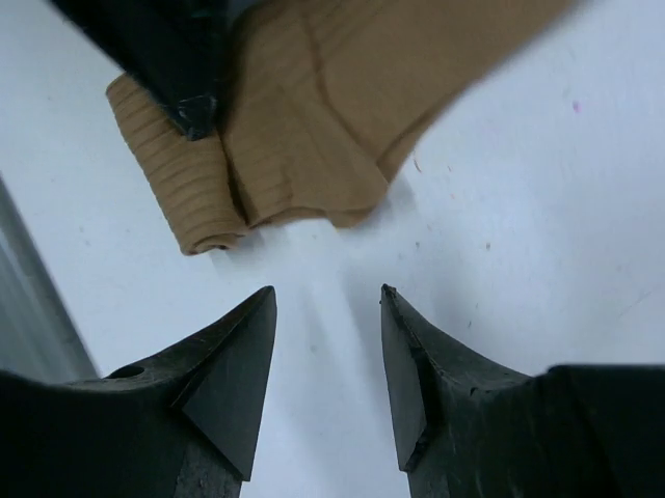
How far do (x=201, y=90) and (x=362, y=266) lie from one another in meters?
0.105

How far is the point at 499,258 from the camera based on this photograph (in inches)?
7.33

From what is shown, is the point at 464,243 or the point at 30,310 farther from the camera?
the point at 30,310

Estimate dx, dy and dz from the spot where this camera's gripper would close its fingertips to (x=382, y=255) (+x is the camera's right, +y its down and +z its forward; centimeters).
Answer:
(2.5, -1.4, 4.7)

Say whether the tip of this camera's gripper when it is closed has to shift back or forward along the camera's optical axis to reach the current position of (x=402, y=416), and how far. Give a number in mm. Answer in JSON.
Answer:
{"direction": "back", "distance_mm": 51}

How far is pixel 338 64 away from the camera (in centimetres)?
17.2

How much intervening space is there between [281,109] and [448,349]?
133 millimetres

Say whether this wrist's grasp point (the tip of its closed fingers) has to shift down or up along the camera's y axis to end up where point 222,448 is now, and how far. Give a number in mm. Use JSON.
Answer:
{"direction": "down", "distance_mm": 25}

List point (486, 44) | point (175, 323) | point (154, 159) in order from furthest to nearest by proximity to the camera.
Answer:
1. point (175, 323)
2. point (154, 159)
3. point (486, 44)

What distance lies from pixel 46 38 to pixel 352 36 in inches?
6.06

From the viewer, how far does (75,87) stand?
0.202m

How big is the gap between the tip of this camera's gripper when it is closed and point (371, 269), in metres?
0.054

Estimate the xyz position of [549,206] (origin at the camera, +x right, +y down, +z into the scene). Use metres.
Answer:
(0.090, -0.017, 0.176)

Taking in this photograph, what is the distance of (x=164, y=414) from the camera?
59mm

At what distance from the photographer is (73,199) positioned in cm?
21.9

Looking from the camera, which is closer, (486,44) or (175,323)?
(486,44)

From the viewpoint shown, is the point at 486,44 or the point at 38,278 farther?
the point at 38,278

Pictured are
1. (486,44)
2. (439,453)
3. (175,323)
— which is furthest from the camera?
(175,323)

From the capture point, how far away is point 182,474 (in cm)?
7.0

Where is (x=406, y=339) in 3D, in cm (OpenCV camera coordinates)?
(1.5, 2.2, 9.6)

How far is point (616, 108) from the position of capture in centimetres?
16.2

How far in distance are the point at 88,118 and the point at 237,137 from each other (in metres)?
0.084

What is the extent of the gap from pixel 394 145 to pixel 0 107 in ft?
0.680

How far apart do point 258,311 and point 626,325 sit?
0.167 metres

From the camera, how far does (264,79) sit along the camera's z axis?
0.585 feet

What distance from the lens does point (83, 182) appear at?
0.215m

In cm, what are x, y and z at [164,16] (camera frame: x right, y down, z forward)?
(-6.2, -8.2, 14.3)
